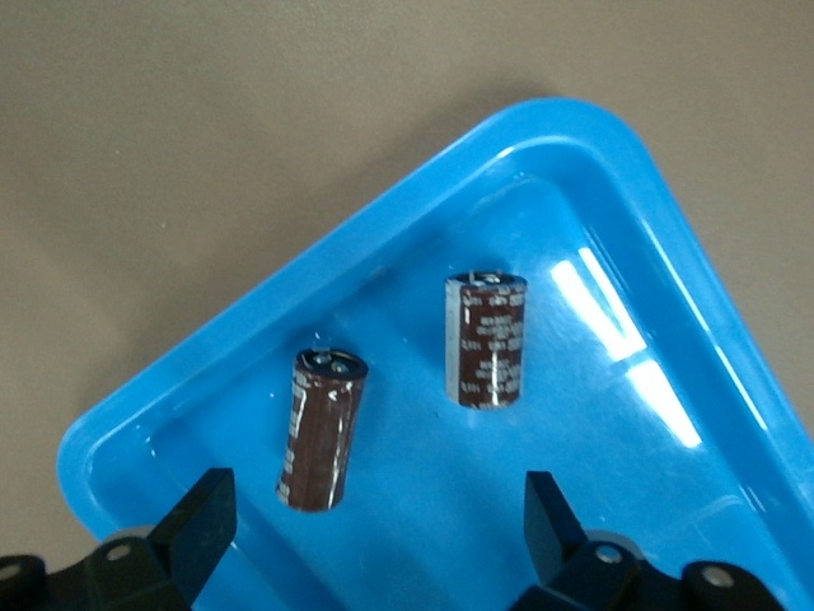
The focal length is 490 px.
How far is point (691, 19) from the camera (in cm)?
17.0
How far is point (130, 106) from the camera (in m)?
0.190
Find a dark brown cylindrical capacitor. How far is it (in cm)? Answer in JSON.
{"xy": [328, 376], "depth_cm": 18.8}
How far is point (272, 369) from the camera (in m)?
0.211
